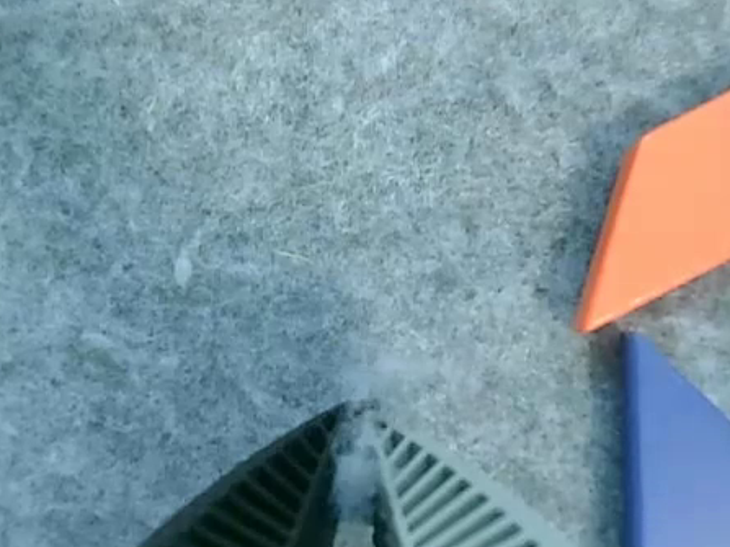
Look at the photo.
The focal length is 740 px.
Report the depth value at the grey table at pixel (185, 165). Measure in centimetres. 14.0 cm.
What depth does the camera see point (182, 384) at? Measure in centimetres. 13.5 cm.
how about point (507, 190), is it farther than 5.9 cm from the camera Yes.
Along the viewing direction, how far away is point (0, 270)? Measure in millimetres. 140 mm.
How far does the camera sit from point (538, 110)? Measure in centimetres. 13.5 cm.
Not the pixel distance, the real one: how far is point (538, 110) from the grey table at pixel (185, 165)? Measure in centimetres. 6.6 cm.
